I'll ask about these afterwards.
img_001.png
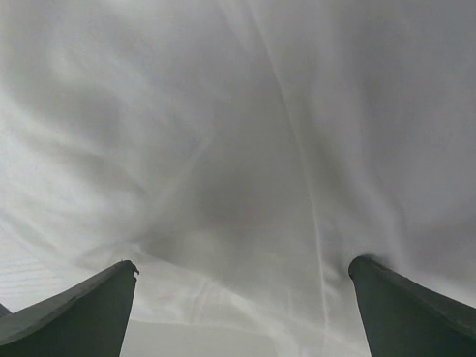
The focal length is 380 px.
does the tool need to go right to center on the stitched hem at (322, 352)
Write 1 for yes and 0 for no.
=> 1
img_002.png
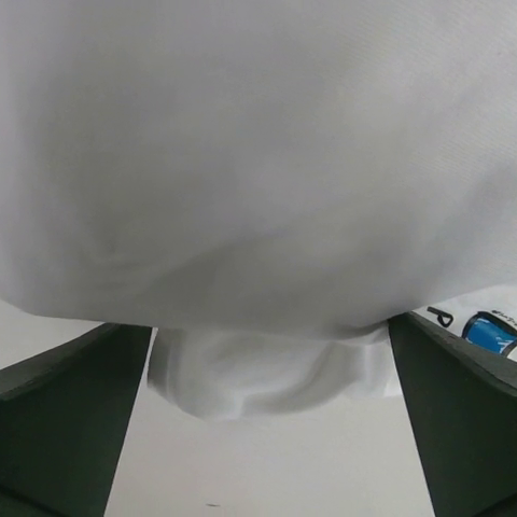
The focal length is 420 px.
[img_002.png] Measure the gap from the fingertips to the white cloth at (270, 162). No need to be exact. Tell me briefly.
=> approx 0.06m
